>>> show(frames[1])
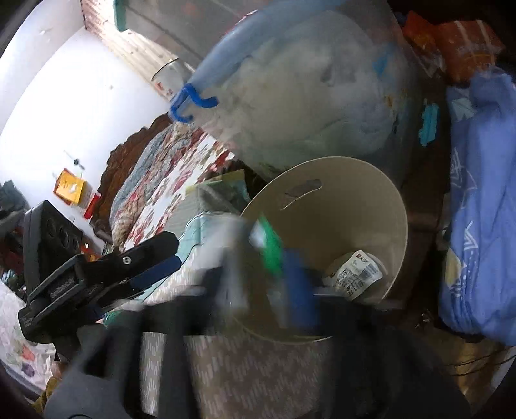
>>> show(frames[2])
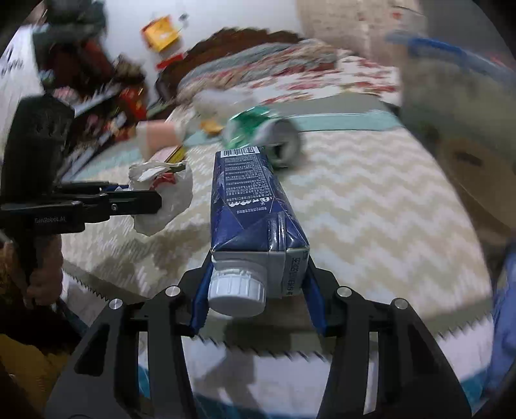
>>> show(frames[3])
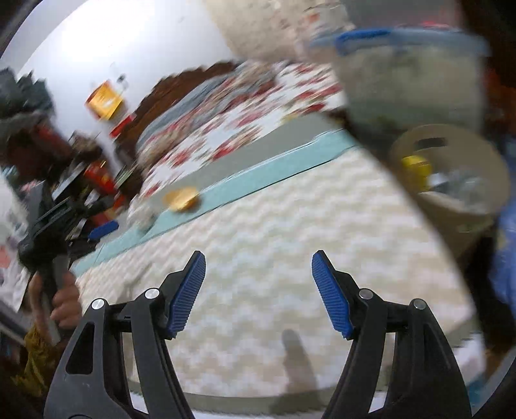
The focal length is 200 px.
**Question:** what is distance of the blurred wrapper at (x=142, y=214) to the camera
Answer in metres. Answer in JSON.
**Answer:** {"result_m": 0.38}

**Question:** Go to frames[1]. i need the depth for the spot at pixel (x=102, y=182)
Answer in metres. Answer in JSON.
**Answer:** {"result_m": 1.83}

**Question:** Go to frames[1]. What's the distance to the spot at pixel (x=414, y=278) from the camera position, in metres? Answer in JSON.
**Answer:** {"result_m": 0.24}

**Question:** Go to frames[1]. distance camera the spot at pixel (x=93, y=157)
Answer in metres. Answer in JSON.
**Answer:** {"result_m": 1.74}

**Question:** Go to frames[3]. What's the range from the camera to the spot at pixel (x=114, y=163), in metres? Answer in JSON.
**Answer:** {"result_m": 1.93}

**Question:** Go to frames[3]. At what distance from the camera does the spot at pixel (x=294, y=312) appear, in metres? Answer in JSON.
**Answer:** {"result_m": 0.16}

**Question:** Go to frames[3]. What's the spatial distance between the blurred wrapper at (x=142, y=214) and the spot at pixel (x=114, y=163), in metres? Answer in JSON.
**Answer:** {"result_m": 2.22}

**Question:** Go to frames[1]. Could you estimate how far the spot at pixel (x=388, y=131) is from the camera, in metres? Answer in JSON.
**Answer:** {"result_m": 0.24}

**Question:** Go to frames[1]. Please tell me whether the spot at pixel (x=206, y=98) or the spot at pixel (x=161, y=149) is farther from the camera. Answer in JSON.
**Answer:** {"result": "spot at pixel (x=161, y=149)"}

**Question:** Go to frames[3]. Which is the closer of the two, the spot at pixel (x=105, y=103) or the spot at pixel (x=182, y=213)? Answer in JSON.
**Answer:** {"result": "spot at pixel (x=182, y=213)"}

